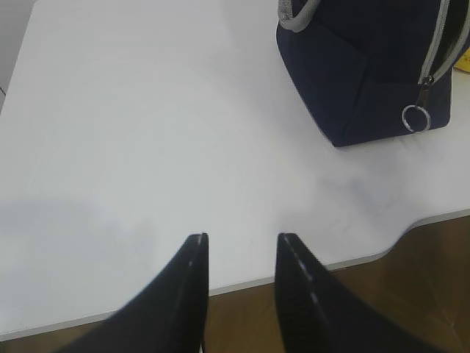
In the direction the fingers point, how far is the bag at (367, 67) ahead of the jaws (millimeters)? Roughly is fine. Don't use digits.
Answer:
Two hundred thirty-six millimetres.
Which way in the onboard image, up or down, gets the tool pointing at the bag at (367, 67)?
Answer:
Up.
Determine if the bag at (367, 67) is positioned left of the end effector.
Answer:
Nope.
